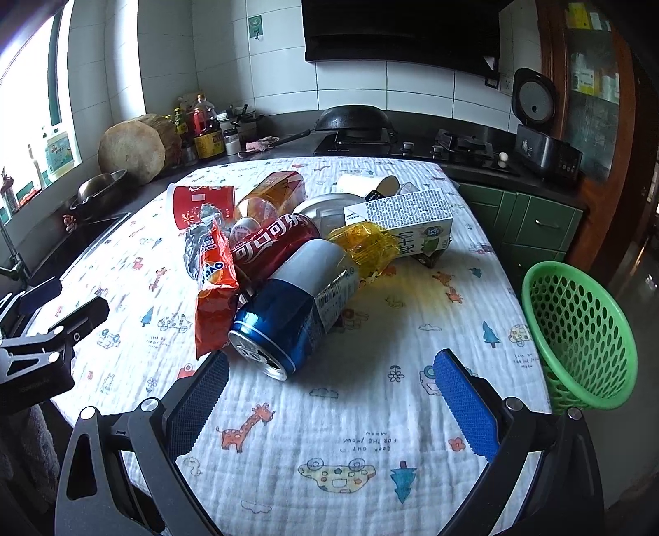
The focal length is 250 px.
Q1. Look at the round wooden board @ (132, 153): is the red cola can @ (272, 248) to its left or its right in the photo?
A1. right

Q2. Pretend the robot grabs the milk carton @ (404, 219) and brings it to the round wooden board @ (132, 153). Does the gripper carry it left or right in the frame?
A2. left

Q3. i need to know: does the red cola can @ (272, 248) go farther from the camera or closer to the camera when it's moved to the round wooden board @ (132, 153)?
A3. farther

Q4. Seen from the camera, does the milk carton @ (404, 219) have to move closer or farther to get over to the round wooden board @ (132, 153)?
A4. farther

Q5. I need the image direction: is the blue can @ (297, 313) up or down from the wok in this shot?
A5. down

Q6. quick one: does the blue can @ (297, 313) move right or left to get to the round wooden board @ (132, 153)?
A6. left

